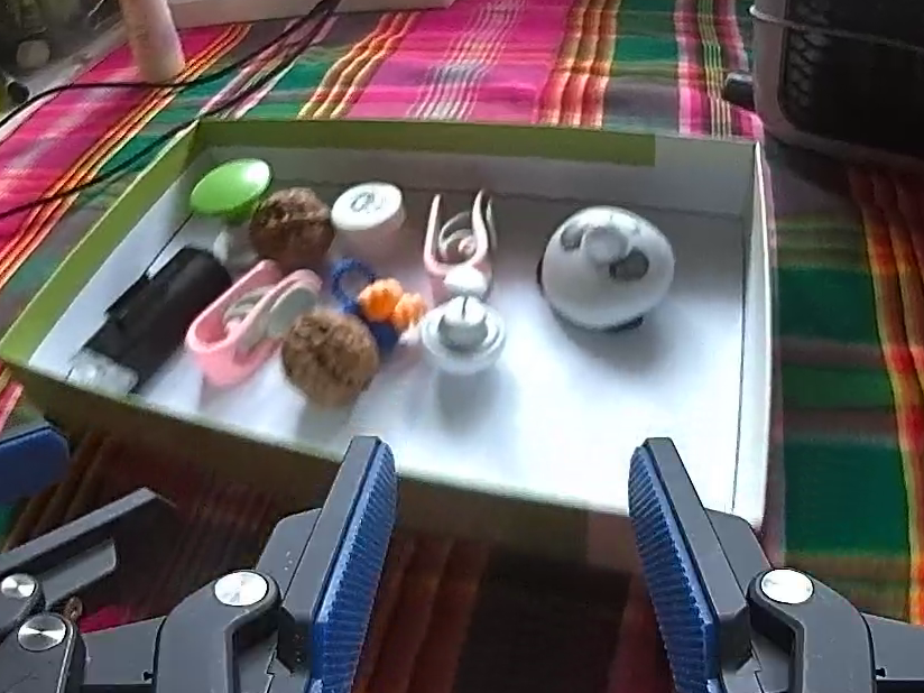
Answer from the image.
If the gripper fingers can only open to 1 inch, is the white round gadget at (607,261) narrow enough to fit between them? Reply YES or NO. NO
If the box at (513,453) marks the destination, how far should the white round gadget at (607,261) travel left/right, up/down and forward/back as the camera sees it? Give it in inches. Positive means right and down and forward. (-1.2, +2.2, -1.0)
